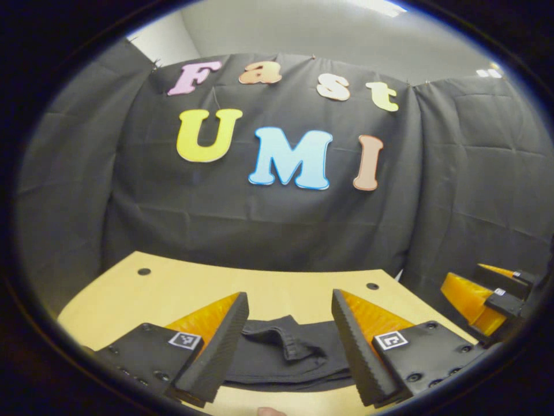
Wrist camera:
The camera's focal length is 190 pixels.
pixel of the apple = No apple in this image.
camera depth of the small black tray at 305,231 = Not in frame.
depth at the counter at 163,289 = 48.2 cm.
